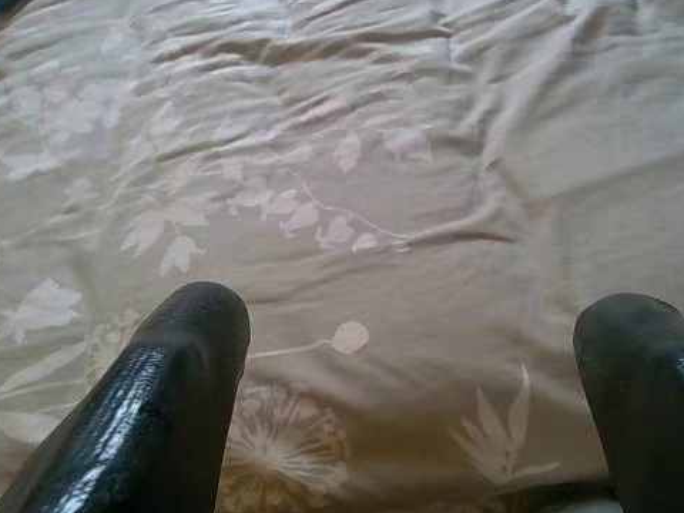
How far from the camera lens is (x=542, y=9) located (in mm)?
426

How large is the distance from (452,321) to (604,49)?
231 millimetres

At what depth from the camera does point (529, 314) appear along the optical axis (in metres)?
0.30

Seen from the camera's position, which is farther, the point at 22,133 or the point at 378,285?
the point at 22,133

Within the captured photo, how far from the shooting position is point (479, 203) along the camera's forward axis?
345 millimetres

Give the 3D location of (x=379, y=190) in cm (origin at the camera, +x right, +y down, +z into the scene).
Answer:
(2.4, -4.2, 37.0)

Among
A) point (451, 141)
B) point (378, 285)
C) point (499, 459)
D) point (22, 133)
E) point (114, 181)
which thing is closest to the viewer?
point (499, 459)

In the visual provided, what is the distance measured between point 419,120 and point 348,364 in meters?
0.18

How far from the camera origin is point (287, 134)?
1.381ft

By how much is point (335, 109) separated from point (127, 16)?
0.902 ft

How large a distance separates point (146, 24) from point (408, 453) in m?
0.47

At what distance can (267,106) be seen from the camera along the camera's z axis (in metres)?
0.44

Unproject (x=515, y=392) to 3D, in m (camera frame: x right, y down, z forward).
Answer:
(0.089, 0.071, 0.286)

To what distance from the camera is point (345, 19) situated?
0.48 m

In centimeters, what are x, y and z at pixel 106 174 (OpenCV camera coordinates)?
(-18.0, -6.2, 44.5)

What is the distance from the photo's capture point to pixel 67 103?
1.663 feet

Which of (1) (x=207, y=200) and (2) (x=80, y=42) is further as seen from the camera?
(2) (x=80, y=42)

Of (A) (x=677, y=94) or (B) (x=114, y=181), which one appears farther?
(B) (x=114, y=181)

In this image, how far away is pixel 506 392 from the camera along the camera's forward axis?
0.29m

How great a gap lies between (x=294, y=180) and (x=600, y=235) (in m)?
0.20

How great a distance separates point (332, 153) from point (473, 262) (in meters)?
0.13

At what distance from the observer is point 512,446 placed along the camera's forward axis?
0.29m

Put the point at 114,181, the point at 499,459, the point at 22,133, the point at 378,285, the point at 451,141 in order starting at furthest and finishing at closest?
the point at 22,133 → the point at 114,181 → the point at 451,141 → the point at 378,285 → the point at 499,459
